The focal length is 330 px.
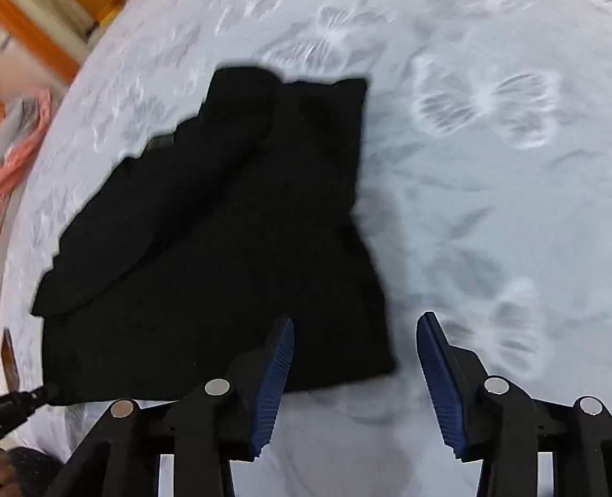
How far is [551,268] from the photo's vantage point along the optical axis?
0.475 ft

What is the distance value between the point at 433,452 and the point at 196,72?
47.7 cm

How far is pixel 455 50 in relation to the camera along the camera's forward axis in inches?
8.66

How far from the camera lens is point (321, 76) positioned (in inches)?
10.70

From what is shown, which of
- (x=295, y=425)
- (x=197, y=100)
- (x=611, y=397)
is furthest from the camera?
(x=197, y=100)

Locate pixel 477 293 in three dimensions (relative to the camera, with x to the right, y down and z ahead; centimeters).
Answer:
(9.1, 2.5, 16.2)

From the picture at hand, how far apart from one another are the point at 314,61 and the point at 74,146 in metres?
0.576

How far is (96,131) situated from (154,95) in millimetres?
187

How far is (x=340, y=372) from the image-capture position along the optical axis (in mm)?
170

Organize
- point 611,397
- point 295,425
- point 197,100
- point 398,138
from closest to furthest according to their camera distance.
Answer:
1. point 611,397
2. point 295,425
3. point 398,138
4. point 197,100

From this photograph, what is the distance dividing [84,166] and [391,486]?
2.006 feet

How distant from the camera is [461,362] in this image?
83 mm

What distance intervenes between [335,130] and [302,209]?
6.2 centimetres

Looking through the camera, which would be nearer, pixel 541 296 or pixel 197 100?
pixel 541 296

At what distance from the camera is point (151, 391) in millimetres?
211

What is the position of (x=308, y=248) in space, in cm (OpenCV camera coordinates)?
(0.2, 0.0, 19.4)

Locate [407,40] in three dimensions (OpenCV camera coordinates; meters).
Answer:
(0.084, -0.185, 0.245)

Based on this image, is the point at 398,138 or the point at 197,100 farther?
the point at 197,100

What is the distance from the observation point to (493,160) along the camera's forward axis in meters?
0.180

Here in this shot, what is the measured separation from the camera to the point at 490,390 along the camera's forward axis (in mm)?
68

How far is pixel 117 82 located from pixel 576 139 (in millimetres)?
781

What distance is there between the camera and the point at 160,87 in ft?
1.420

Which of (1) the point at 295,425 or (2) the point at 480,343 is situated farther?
(1) the point at 295,425
